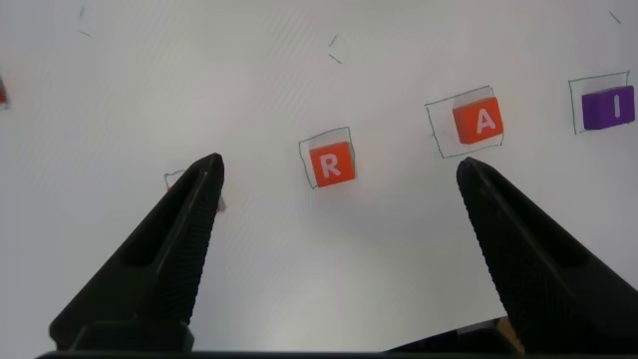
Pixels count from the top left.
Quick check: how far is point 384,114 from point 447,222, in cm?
My estimate is 10.8cm.
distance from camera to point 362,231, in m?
Around 0.272m.
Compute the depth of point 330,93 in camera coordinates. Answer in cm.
25.2cm or so.
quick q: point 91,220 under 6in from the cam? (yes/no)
no
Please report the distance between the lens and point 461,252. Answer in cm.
28.1cm, roughly.
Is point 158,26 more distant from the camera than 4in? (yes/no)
yes
